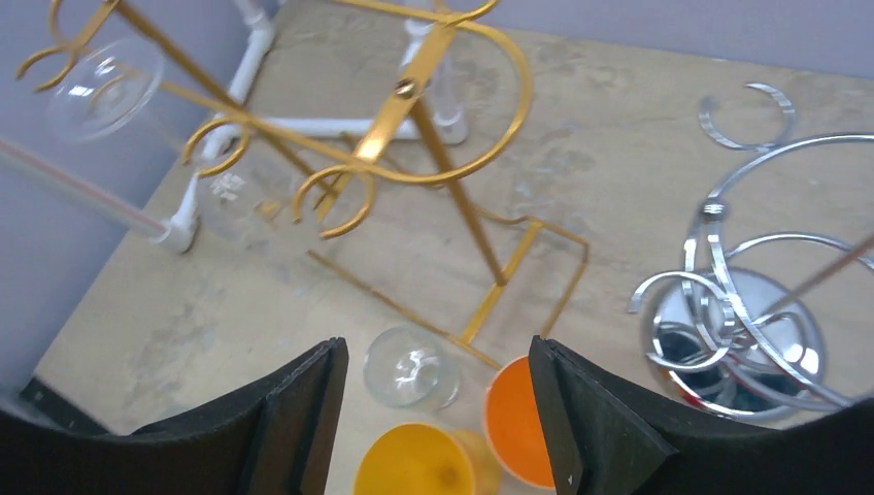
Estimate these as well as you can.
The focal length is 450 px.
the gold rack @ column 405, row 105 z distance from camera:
18.9cm
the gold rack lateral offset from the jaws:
1.5cm to the left
